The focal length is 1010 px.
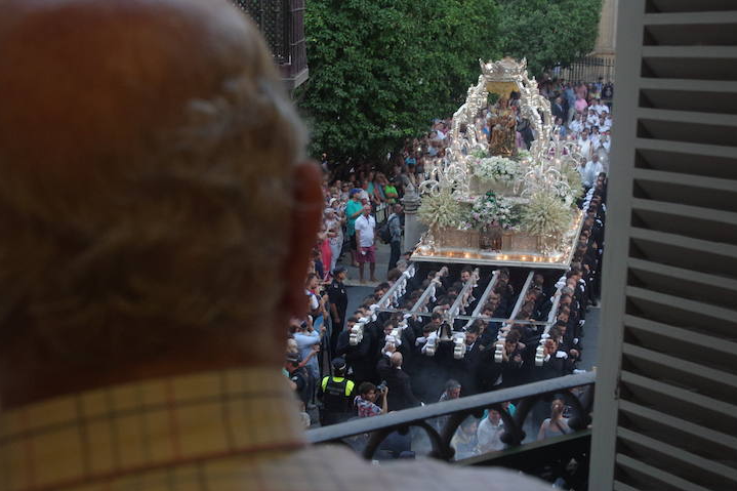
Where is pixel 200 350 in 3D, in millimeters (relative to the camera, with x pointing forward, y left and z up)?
(779, 129, -80)

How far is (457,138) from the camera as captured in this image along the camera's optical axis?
19024 millimetres

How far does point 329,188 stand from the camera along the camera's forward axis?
19.0 metres

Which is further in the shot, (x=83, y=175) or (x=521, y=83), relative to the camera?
(x=521, y=83)

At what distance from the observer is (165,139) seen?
27.9 inches

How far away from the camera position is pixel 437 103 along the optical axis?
89.2 ft

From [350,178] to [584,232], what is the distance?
522cm

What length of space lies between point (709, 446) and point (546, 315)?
10.3 meters

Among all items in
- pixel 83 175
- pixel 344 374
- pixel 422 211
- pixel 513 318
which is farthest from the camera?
pixel 422 211

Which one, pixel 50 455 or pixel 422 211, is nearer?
pixel 50 455

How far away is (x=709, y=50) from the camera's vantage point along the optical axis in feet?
6.90

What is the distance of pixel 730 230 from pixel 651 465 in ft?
2.01

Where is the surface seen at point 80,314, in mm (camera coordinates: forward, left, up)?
(733, 208, -50)

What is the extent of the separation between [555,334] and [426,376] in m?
1.48

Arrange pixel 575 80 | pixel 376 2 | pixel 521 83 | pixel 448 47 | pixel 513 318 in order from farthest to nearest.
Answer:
pixel 575 80 → pixel 448 47 → pixel 376 2 → pixel 521 83 → pixel 513 318

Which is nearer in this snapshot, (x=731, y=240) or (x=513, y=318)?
(x=731, y=240)

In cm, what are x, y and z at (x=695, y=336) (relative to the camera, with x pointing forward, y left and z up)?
(219, -72, -20)

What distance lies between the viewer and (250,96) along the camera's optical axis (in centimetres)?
76

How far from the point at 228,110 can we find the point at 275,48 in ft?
30.6

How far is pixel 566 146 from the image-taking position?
21033 millimetres

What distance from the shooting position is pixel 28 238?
710 millimetres

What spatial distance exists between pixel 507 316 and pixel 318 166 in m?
12.4

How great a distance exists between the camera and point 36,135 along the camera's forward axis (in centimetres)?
69
